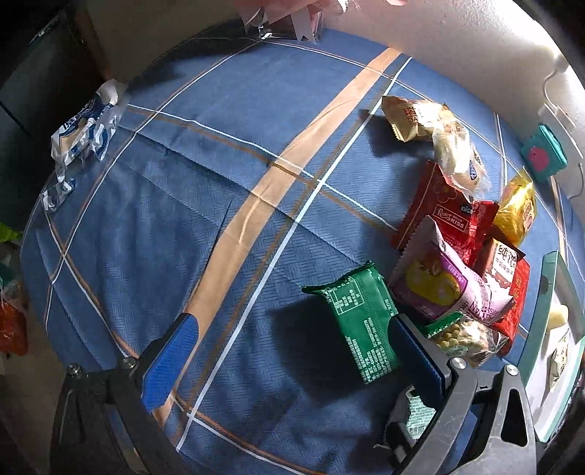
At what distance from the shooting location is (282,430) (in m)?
0.13

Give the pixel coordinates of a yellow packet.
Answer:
(516,212)

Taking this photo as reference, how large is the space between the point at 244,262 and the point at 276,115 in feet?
0.49

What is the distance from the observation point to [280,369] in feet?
0.46

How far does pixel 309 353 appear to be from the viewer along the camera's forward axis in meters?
0.14

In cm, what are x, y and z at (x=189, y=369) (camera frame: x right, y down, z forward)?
(-7.6, 8.9, 13.9)

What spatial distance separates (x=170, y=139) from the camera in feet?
0.63

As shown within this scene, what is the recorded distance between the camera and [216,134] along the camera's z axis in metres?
0.19

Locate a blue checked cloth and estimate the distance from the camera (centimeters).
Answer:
(183, 227), 16.6 centimeters

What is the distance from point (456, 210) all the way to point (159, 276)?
228mm

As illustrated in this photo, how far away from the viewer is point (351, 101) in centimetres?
20.5

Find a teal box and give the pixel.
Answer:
(544, 157)

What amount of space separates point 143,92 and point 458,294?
0.45 m

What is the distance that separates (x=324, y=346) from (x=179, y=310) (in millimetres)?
109

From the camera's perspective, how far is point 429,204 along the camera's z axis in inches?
5.50

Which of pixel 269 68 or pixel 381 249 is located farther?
pixel 269 68

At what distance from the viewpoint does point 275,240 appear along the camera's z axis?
0.16 m

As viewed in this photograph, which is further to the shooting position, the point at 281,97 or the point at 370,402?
the point at 281,97

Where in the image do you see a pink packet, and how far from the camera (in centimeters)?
[438,281], 11.8 centimeters

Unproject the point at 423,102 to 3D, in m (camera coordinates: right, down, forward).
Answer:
(0.137, -0.153, 0.163)

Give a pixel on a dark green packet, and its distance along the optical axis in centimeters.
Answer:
[362,321], 12.6 centimeters

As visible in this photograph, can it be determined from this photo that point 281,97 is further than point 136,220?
Yes

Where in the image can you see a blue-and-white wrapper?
(84,135)
